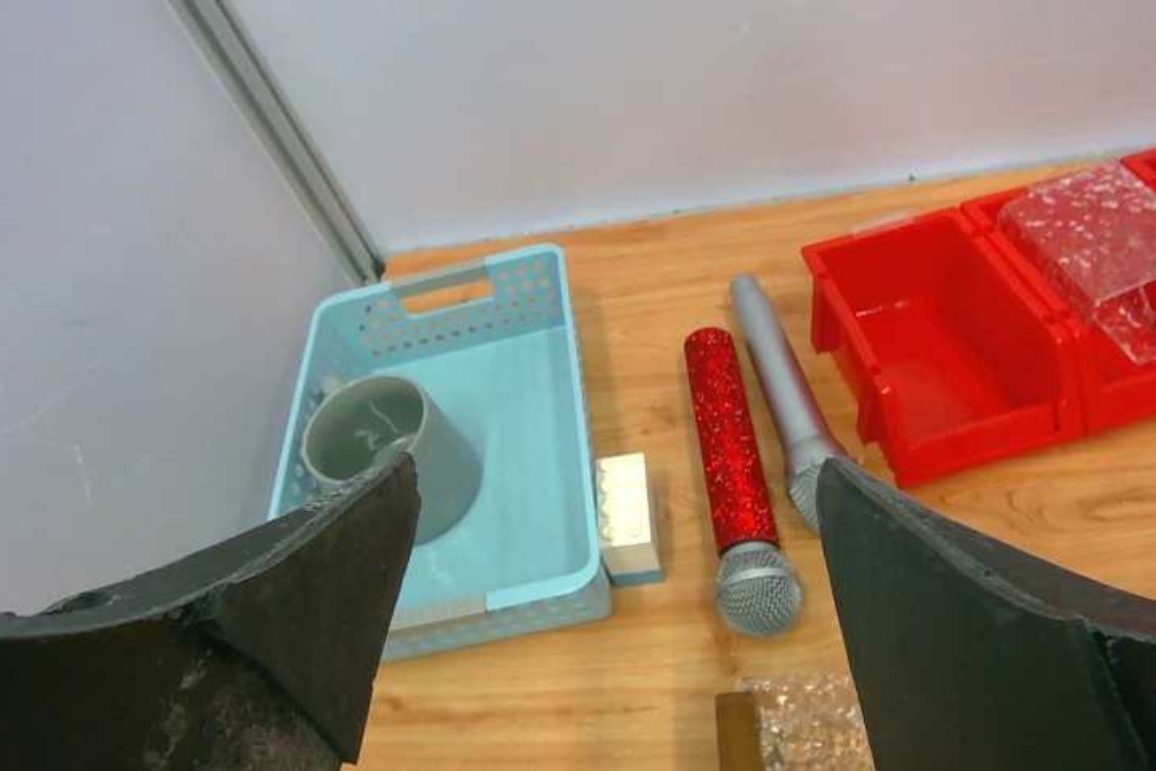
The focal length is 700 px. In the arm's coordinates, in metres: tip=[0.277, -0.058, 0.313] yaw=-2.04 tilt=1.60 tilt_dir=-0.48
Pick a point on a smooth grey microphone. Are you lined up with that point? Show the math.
Smooth grey microphone: at (803, 458)
Spot straight below the gripper: (714, 746)
Offset right in the picture ≈ 0.068 m
Offset up in the picture ≈ 0.171 m
Picture right, in the arm's axes = (cos(yaw), sin(yaw)) = (cos(-2.04), sin(-2.04)) = (-0.452, -0.892)
Picture up, in the arm's axes = (-sin(yaw), cos(yaw)) = (0.892, -0.452)
Move = offset right · picture right + offset up · picture up = 0.068 · (-0.452, -0.892) + 0.171 · (0.892, -0.452) = (0.122, -0.138) m
Target = tip + move = (0.277, -0.058) + (0.122, -0.138) = (0.399, -0.196) m
Length of the move = √(0.122² + (-0.138)²) = 0.184 m
Lined up (within 0.02 m)? 0.184 ≥ 0.02, so no
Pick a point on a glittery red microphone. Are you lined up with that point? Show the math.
Glittery red microphone: at (755, 579)
Spot straight below the gripper: (714, 746)
Offset right in the picture ≈ 0.028 m
Offset up in the picture ≈ 0.090 m
Picture right, in the arm's axes = (cos(yaw), sin(yaw)) = (cos(-2.04), sin(-2.04)) = (-0.452, -0.892)
Picture up, in the arm's axes = (-sin(yaw), cos(yaw)) = (0.892, -0.452)
Move = offset right · picture right + offset up · picture up = 0.028 · (-0.452, -0.892) + 0.090 · (0.892, -0.452) = (0.068, -0.066) m
Target = tip + move = (0.277, -0.058) + (0.068, -0.066) = (0.345, -0.124) m
Length of the move = √(0.068² + (-0.066)²) = 0.095 m
Lined up (within 0.02 m)? 0.095 ≥ 0.02, so no
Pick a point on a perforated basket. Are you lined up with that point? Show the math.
Perforated basket: at (524, 426)
Spot straight below the gripper: (714, 746)
Offset right in the picture ≈ -0.136 m
Offset up in the picture ≈ 0.255 m
Picture right, in the arm's axes = (cos(yaw), sin(yaw)) = (cos(-2.04), sin(-2.04)) = (-0.452, -0.892)
Picture up, in the arm's axes = (-sin(yaw), cos(yaw)) = (0.892, -0.452)
Move = offset right · picture right + offset up · picture up = -0.136 · (-0.452, -0.892) + 0.255 · (0.892, -0.452) = (0.289, 0.006) m
Target = tip + move = (0.277, -0.058) + (0.289, 0.006) = (0.566, -0.052) m
Length of the move = √(0.289² + 0.006²) = 0.289 m
Lined up (within 0.02 m)? 0.289 ≥ 0.02, so no
